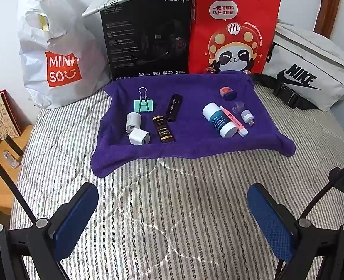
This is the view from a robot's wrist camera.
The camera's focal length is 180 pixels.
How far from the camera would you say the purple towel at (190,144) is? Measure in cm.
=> About 30.4 centimeters
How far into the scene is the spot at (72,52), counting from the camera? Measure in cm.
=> About 29.2 centimeters
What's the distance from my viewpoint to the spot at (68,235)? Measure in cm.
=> About 6.8 centimeters
